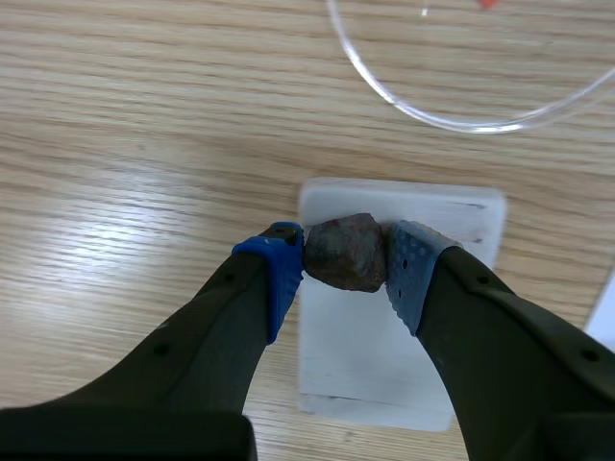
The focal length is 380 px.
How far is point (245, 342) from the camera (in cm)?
9.8
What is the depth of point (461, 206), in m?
0.107
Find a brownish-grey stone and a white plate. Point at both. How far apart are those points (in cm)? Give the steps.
Brownish-grey stone: pixel (348, 246), depth ≈ 12.3 cm
White plate: pixel (385, 365), depth ≈ 13.5 cm
Gap across the image ≈ 4.5 cm
Depth gap = 13.5 - 12.3 = 1.2 cm
Total distance = √(gap across the image² + depth gap²) = √(4.5² + 1.2²) = 4.7 cm
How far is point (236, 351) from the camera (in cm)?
9.2
